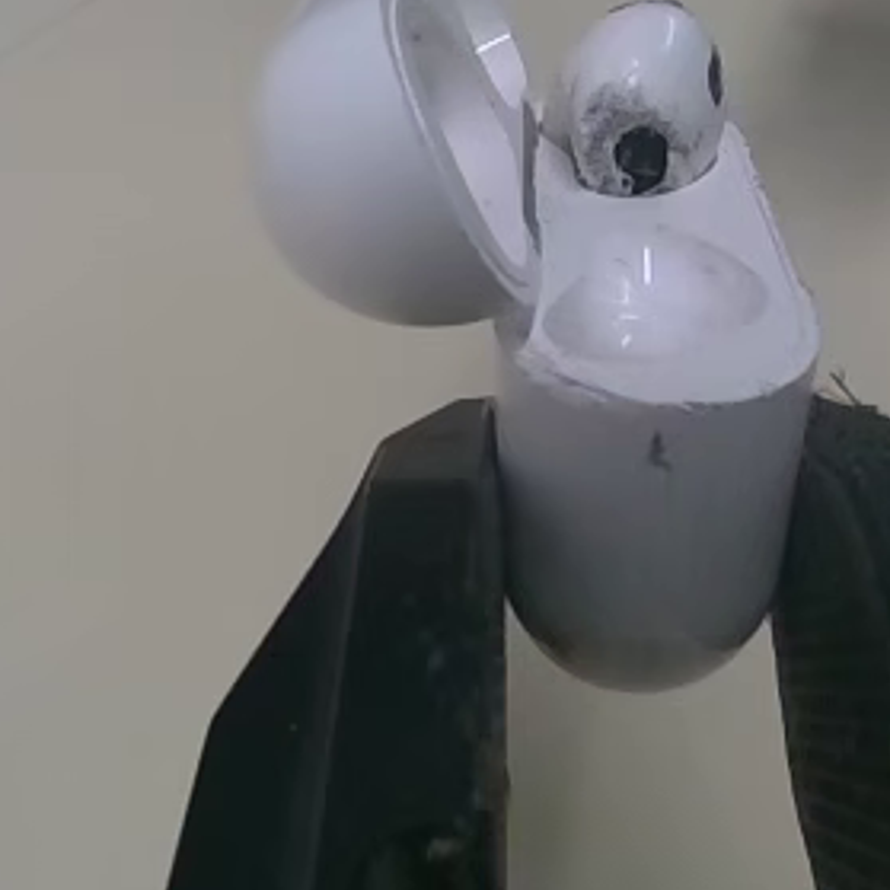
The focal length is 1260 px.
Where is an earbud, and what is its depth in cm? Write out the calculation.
Pixel: (639, 94)
Endpoints: (559, 98), (722, 98)
Size in the image = 722 - 559 = 163 px
Real size ≈ 1.1 cm
Distance = focal length × real size / size in the image = 1260 × 1.1 / 163 = 8.5 cm
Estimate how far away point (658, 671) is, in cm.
8.3
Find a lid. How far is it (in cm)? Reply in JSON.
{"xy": [390, 119], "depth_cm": 7.2}
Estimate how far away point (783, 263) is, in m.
0.081
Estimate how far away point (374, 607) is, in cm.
6.7
